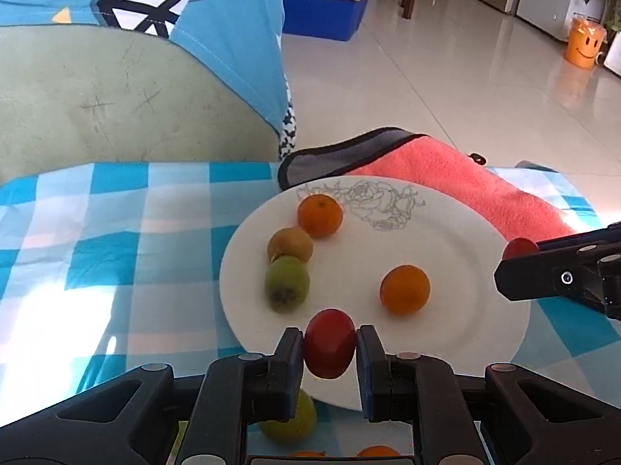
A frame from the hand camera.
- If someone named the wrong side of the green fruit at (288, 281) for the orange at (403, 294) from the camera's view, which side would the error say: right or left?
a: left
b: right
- a
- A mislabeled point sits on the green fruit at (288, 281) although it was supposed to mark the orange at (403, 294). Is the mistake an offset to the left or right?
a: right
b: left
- b
